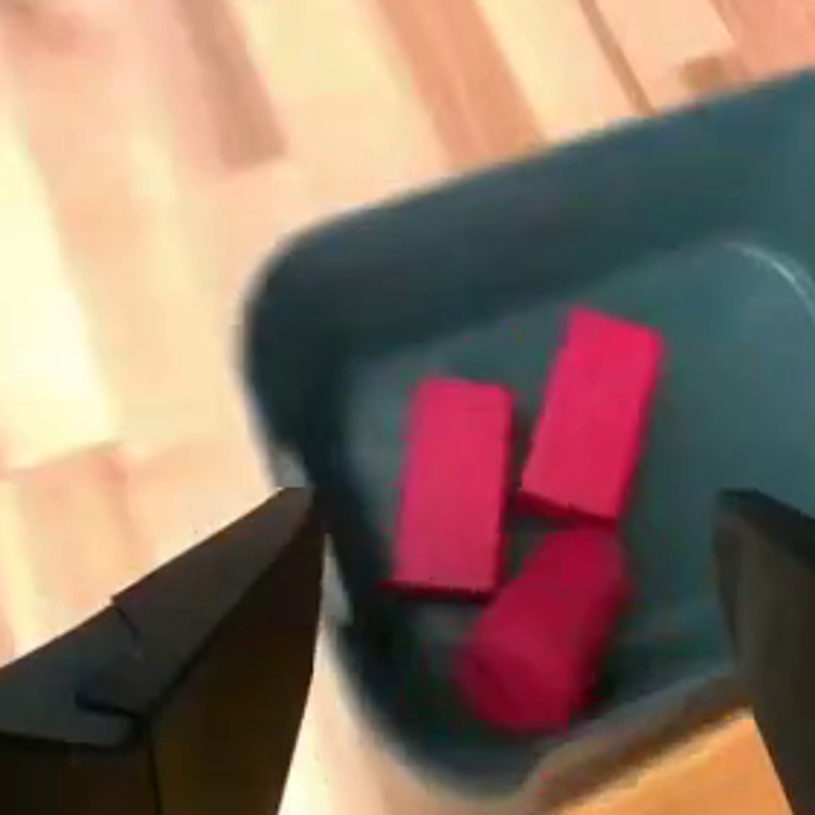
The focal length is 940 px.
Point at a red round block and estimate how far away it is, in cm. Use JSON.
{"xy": [540, 630], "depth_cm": 25.9}
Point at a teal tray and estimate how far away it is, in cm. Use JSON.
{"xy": [723, 224], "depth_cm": 33.1}
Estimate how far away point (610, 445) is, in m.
0.279
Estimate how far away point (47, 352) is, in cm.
32.0
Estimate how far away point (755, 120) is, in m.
0.294
